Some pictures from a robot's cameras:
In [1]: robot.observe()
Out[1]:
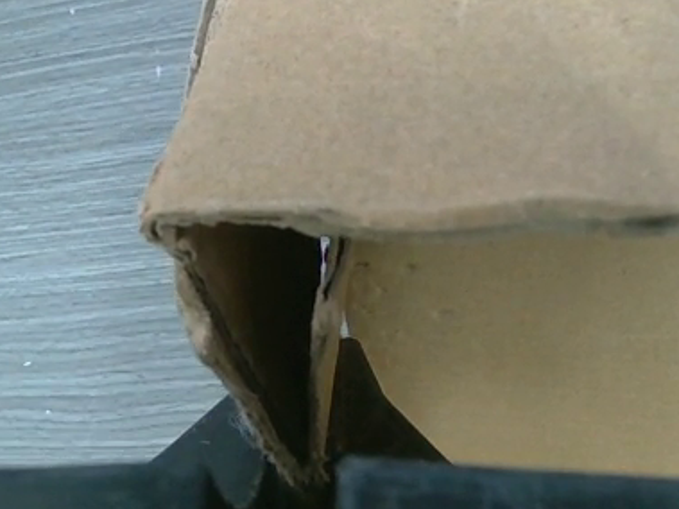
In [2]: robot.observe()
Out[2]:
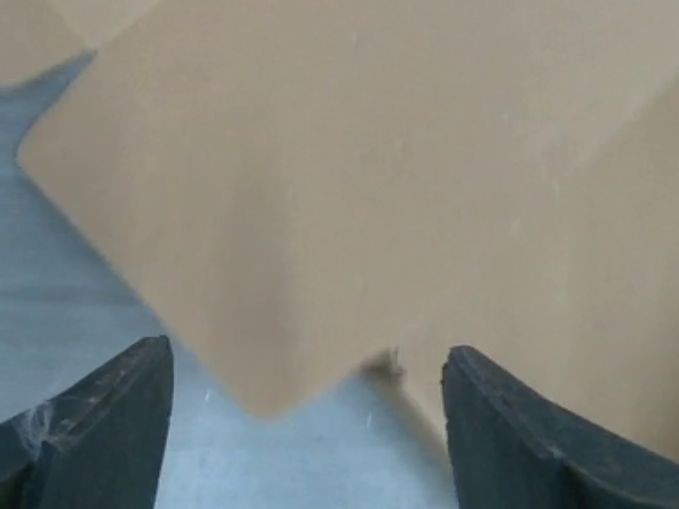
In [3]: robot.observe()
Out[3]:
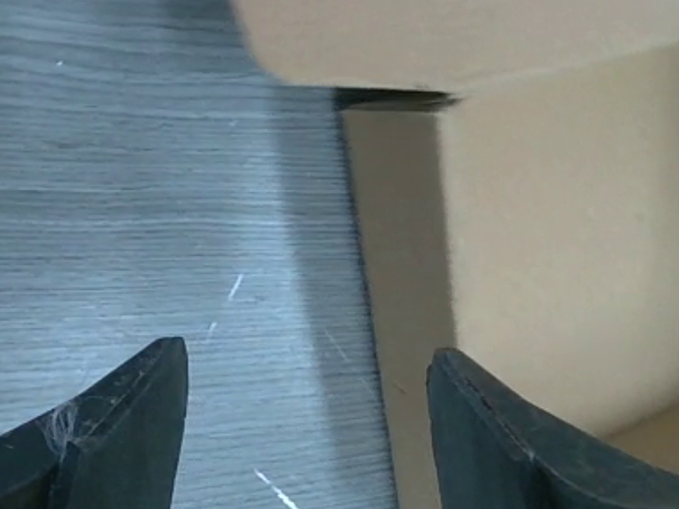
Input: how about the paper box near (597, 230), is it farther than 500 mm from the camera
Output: No
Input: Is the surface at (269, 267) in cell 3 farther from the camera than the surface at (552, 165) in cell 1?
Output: Yes
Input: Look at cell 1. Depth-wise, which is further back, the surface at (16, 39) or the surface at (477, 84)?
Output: The surface at (16, 39)
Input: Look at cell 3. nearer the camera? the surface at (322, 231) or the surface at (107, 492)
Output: The surface at (107, 492)
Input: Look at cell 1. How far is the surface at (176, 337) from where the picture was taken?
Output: 267 mm
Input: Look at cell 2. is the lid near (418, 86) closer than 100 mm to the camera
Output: No
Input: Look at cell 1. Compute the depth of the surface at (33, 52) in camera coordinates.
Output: 309 mm
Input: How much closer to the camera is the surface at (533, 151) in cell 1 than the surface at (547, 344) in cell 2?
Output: 294 mm
